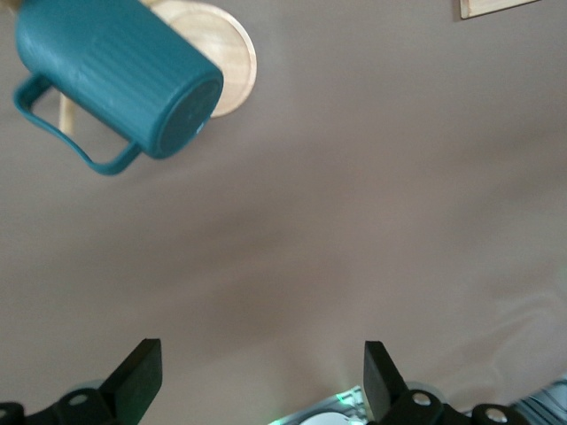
- Can you see whether pixel (490,68) or pixel (182,49) is farther from the camera?
- pixel (490,68)
- How far is it from pixel (490,68) over to pixel (134,69)?
- about 588mm
- So which is further, pixel (438,177) or pixel (224,34)?
- pixel (438,177)
- Given pixel (398,124) and pixel (134,69), return the one farther from the camera.
- pixel (398,124)
- I'm wondering how far pixel (224,34) is from pixel (257,100).
- about 90mm
- what depth is pixel (257,100) at
- about 476mm
- Find the real distance, not the image one, between pixel (438,177) and pixel (398,124).
- about 128mm
